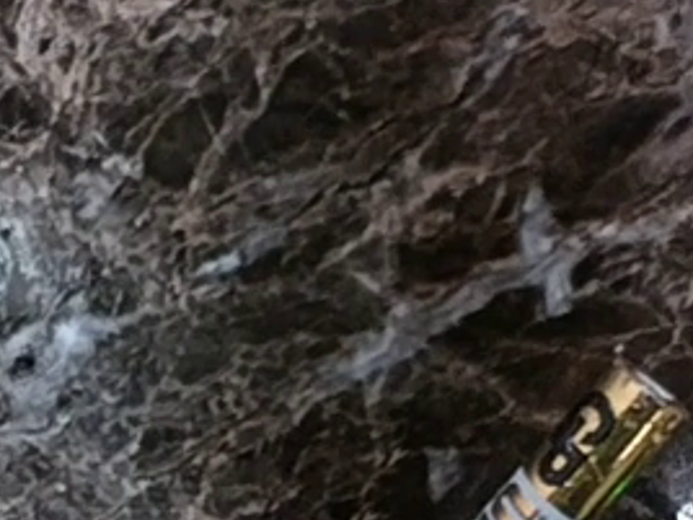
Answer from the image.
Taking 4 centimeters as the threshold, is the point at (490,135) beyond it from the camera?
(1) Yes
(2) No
1
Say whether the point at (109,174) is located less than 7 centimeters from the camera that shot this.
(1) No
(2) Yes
1
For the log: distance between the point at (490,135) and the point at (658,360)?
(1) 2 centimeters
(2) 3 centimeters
2
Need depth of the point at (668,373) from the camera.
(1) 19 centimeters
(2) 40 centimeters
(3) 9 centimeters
3
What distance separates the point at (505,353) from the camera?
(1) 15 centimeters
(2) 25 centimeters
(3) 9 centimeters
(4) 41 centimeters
3
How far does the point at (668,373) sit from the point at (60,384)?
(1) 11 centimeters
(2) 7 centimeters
2
